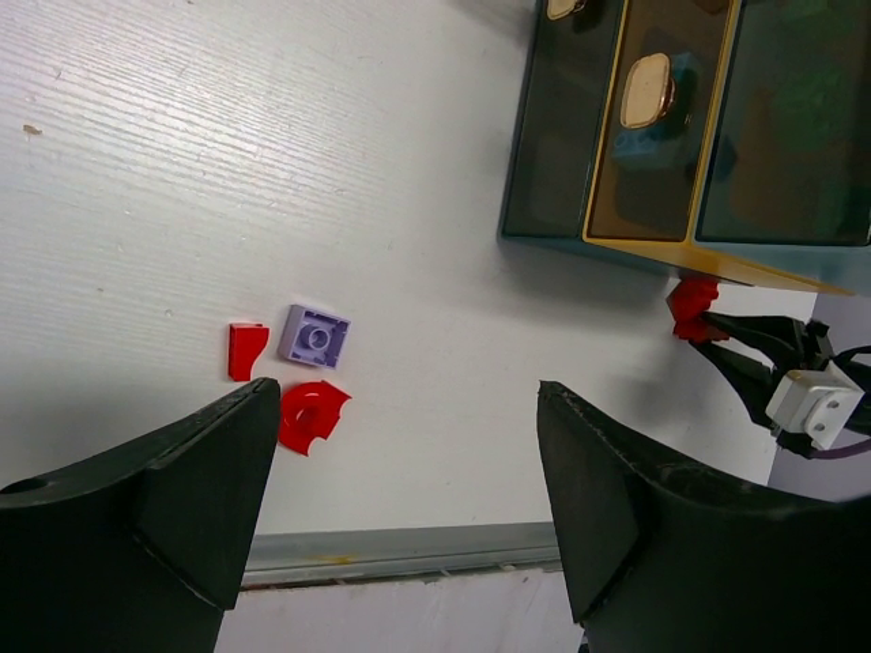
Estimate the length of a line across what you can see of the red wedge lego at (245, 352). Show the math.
Actual size ~ 1.9 cm
Edges: (227, 352), (261, 352)
Size in pixels = 261 - 227 = 34 px
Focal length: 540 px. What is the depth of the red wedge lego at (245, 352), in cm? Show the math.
Depth = focal length * actual size / size in pixels = 540 * 1.9 / 34 = 30.2 cm
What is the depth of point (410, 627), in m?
0.42
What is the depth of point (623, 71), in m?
0.32
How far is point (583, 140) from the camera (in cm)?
33.9
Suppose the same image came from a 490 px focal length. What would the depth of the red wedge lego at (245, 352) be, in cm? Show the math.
Depth = focal length * actual size / size in pixels = 490 * 1.9 / 34 = 27.4 cm
